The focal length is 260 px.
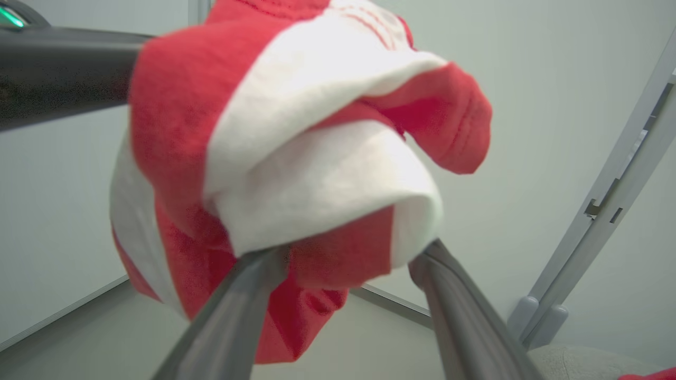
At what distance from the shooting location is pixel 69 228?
0.509m

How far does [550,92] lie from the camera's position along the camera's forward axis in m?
0.494

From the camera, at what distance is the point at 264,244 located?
3.18 inches

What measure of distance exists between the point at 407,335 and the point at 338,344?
0.704 ft

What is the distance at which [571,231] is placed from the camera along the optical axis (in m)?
0.561

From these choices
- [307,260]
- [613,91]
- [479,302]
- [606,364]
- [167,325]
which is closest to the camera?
[479,302]

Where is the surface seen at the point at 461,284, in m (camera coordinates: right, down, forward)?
(0.033, 0.021, 0.071)

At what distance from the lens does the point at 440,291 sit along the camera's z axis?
0.233 feet

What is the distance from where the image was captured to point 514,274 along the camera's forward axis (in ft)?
2.079

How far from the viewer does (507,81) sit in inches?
20.22

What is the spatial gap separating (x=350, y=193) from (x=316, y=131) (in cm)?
2.1

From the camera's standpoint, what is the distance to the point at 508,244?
0.617 metres

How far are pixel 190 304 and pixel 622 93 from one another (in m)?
0.730

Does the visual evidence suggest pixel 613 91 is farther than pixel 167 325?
No

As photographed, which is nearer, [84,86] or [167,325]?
[84,86]

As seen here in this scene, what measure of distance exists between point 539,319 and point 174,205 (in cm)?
84.5

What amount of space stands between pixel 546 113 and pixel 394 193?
2.053ft

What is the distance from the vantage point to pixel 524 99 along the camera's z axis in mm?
515

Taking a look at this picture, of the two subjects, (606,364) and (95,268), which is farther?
(95,268)

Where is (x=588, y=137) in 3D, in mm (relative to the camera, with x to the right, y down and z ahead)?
(498, -144, 497)

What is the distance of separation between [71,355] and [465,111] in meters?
0.876

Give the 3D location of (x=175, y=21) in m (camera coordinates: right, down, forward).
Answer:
(-0.373, -0.430, 0.570)

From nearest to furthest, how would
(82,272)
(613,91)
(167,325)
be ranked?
(613,91), (82,272), (167,325)
